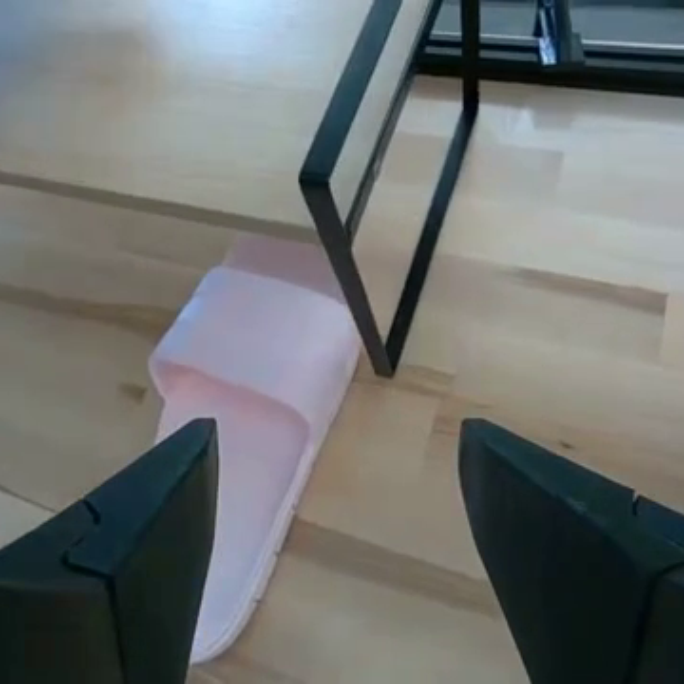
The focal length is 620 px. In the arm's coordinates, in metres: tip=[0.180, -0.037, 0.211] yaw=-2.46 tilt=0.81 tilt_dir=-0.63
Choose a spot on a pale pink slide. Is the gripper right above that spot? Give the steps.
Pale pink slide: pixel (242, 437)
Going straight down, the gripper lands at: (433, 556)
Offset right in the picture ≈ -0.094 m
Offset up in the picture ≈ 0.061 m
Picture right, in the arm's axes = (cos(yaw), sin(yaw)) = (cos(-2.46), sin(-2.46)) = (-0.777, -0.630)
Picture up, in the arm's axes = (-sin(yaw), cos(yaw)) = (0.630, -0.777)
Move = offset right × picture right + offset up × picture up = -0.094 × (-0.777, -0.630) + 0.061 × (0.630, -0.777) = (0.111, 0.012) m
Goal = tip + move = (0.180, -0.037) + (0.111, 0.012) = (0.291, -0.025) m
Length of the move = √(0.111² + 0.012²) = 0.112 m
Lined up (within 0.02 m)? 0.112 ≥ 0.02, so no
